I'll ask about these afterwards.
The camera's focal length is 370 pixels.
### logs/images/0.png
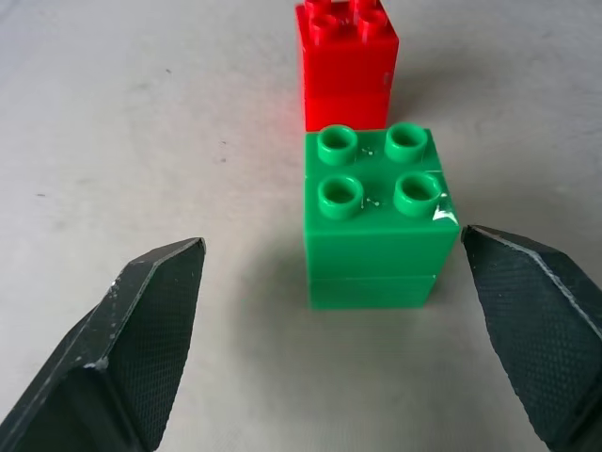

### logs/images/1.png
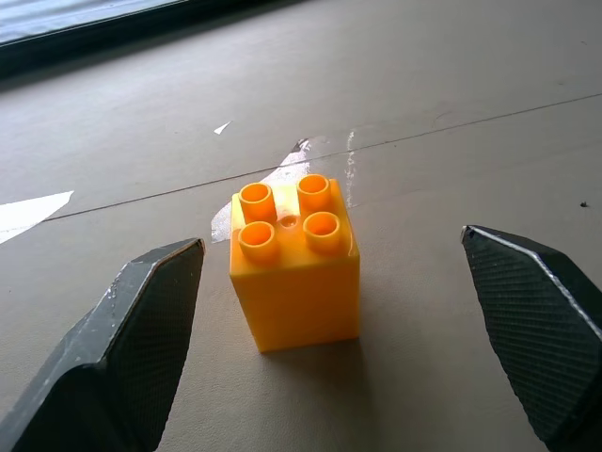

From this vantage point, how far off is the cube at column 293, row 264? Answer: Approximately 9.0 cm
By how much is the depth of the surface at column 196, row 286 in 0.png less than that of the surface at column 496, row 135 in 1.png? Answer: 8.6 cm
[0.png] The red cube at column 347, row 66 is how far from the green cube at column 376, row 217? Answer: Approximately 7.1 cm
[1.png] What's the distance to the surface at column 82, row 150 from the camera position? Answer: Approximately 22.1 cm
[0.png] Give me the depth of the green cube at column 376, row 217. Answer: Approximately 8.8 cm
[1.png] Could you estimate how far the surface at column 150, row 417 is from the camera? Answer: Approximately 6.8 cm
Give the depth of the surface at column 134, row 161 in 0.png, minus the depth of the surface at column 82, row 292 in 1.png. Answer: 2.8 cm
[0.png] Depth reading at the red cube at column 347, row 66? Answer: Approximately 13.2 cm
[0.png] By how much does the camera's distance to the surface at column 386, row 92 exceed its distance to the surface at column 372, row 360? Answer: Approximately 3.5 cm
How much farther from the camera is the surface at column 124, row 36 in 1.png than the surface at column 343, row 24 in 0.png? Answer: 18.0 cm
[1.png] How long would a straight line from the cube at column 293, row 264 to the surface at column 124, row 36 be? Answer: Approximately 31.9 cm
